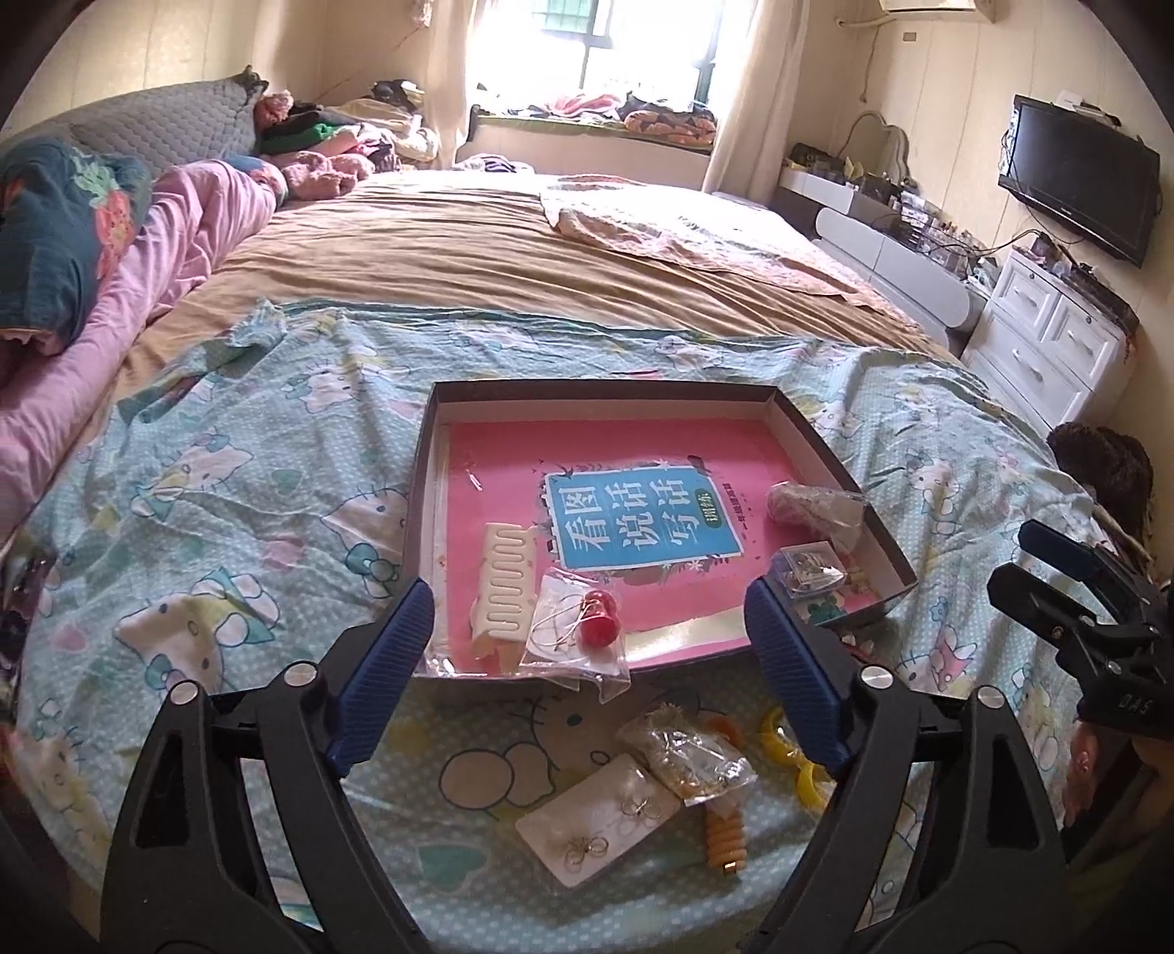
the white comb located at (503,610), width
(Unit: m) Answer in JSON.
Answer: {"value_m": 0.027}
